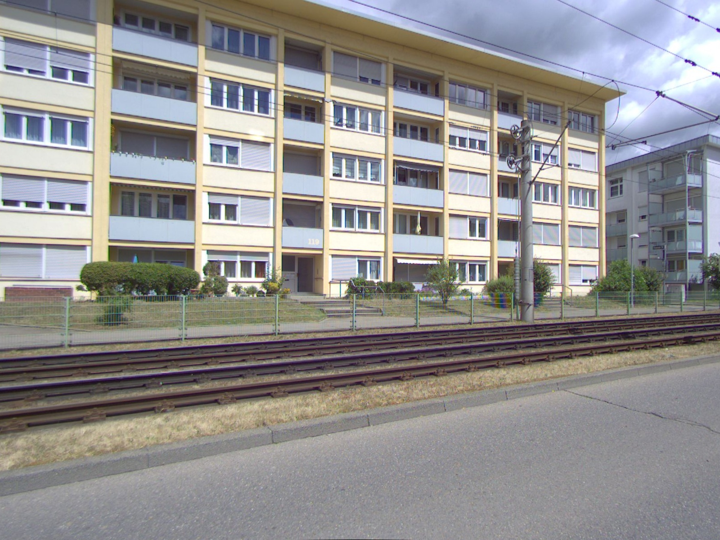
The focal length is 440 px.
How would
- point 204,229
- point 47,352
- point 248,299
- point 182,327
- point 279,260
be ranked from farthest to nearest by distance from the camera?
point 279,260 → point 204,229 → point 248,299 → point 182,327 → point 47,352

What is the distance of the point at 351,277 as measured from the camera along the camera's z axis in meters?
20.9

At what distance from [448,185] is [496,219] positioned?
4820 mm

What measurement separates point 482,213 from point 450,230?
2680 millimetres

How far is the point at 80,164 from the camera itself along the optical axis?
18.7 metres

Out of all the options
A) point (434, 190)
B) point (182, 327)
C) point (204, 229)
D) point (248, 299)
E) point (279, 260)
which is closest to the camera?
point (182, 327)

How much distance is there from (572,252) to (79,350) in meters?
30.3

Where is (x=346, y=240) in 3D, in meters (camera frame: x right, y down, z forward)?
(-0.74, -1.51, 23.75)

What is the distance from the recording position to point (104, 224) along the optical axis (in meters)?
18.8

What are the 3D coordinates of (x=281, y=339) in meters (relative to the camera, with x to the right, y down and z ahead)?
(-1.99, 1.69, 11.18)

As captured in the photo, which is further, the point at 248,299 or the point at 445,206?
the point at 445,206

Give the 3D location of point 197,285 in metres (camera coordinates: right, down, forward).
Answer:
(-6.97, 0.65, 18.99)

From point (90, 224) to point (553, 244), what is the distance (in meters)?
27.2

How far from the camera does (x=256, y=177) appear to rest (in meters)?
21.8

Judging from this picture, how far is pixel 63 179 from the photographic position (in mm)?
18503

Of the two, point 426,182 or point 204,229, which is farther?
point 426,182

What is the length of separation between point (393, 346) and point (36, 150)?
17455 millimetres

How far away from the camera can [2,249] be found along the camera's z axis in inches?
693

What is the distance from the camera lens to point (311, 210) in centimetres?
2395

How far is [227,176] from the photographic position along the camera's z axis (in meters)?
21.2

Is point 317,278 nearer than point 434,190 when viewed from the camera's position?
Yes

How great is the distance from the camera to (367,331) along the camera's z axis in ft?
41.0

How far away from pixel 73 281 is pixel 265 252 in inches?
324
